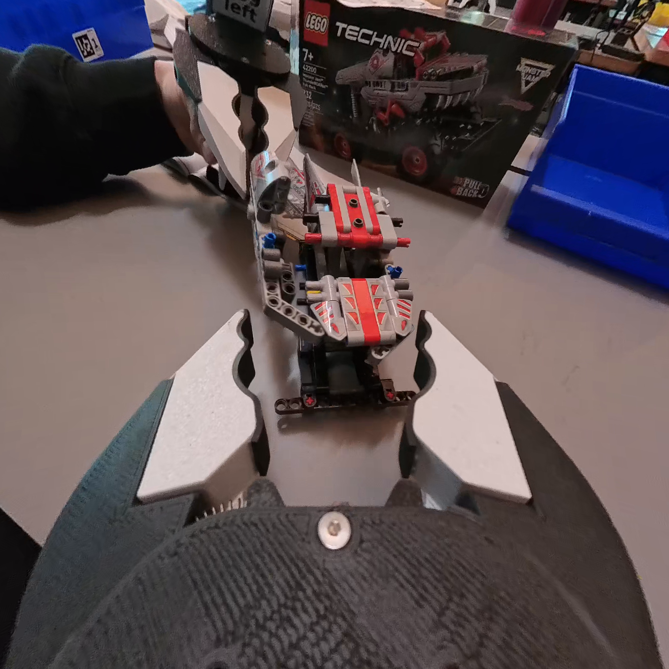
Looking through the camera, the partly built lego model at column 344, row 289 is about 14.1 cm away.
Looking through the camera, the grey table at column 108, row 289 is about 21.7 cm away.
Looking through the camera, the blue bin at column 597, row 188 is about 40.5 cm away.
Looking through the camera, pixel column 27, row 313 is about 19.7 cm away.
